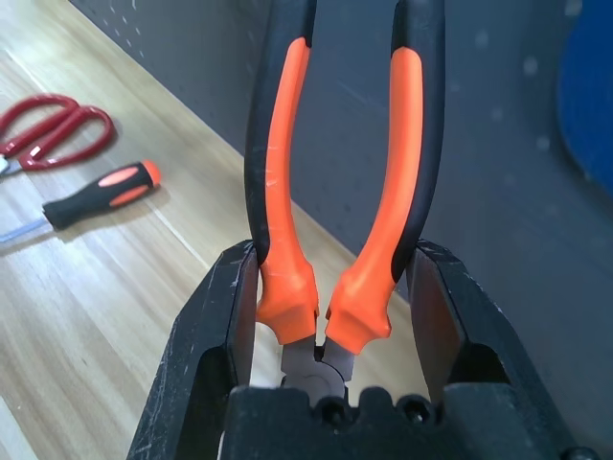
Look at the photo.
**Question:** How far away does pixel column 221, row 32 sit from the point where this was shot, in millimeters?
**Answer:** 297 mm from the camera.

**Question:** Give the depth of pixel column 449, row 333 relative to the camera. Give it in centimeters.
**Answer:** Pixel column 449, row 333 sits about 8.5 cm away.

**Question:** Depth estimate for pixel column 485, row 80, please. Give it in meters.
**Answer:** Its depth is about 0.178 m.

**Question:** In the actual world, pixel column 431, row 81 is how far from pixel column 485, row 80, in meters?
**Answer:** Roughly 0.102 m in a straight line.

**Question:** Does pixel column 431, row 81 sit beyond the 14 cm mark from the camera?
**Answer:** nope

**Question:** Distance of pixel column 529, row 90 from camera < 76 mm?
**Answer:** nope

